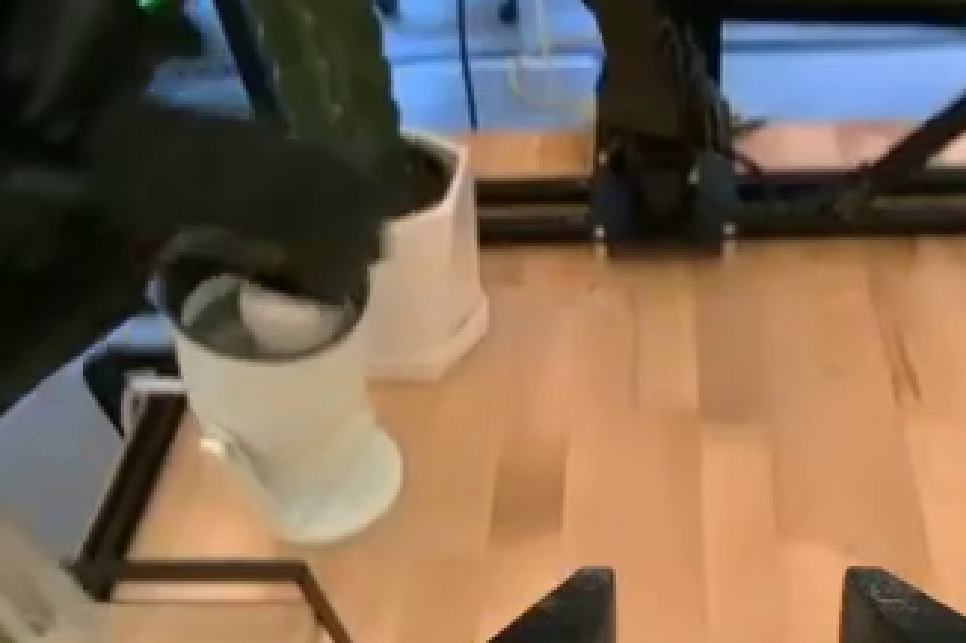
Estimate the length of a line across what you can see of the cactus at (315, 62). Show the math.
Physical span ≈ 6.5 cm
Endpoints: (276, 74), (382, 44)
Span in pixels = √((382 − 276)² + (74 − 44)²) = 110 px
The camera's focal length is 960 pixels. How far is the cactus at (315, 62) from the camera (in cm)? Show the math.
Distance = focal length × physical span ÷ span in pixels = 960 × 6.5 ÷ 110 = 56.7 cm
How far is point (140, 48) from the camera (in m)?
0.221
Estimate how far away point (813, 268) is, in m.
0.800
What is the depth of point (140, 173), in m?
0.205
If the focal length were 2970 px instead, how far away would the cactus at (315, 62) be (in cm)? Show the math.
Distance = focal length × physical span ÷ span in pixels = 2970 × 6.5 ÷ 110 = 175.5 cm
